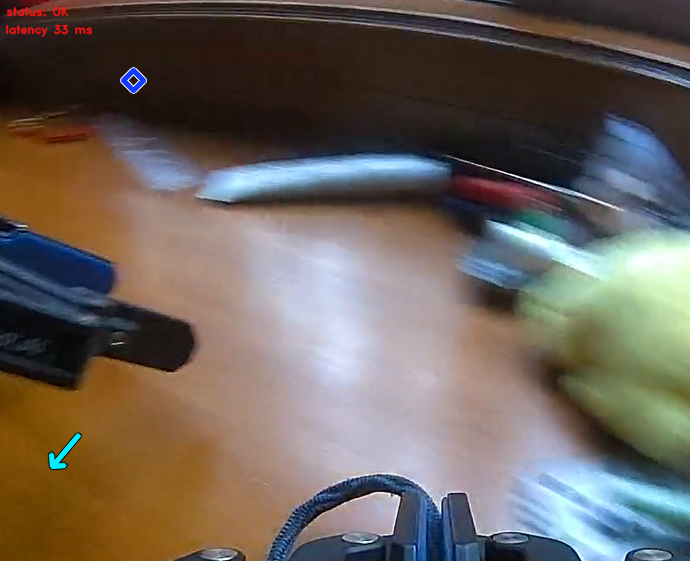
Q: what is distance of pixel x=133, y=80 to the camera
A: 53.5 centimeters
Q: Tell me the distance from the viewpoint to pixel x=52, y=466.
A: 22.8 centimeters
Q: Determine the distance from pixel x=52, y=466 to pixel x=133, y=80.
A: 40.0 centimeters
